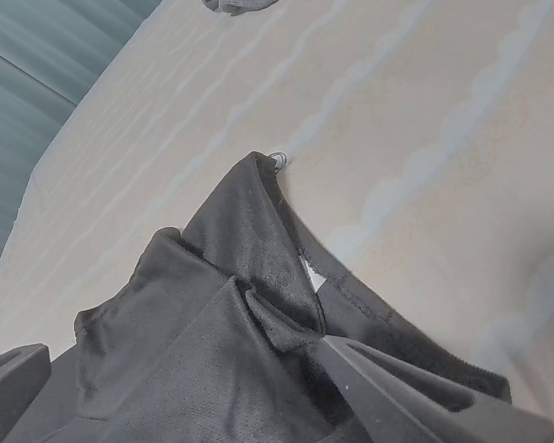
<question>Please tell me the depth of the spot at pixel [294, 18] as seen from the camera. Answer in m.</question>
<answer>The spot at pixel [294, 18] sits about 0.258 meters away.</answer>
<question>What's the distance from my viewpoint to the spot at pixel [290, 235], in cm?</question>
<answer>About 16.2 centimeters from the camera.</answer>
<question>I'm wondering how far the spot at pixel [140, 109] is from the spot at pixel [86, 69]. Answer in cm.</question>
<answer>I'd say 121.9 centimeters.</answer>
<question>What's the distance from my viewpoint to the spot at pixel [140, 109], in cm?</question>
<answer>About 41.5 centimeters.</answer>
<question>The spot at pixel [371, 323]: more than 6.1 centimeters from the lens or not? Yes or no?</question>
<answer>yes</answer>
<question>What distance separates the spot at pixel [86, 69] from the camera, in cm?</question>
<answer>Approximately 118.5 centimeters.</answer>
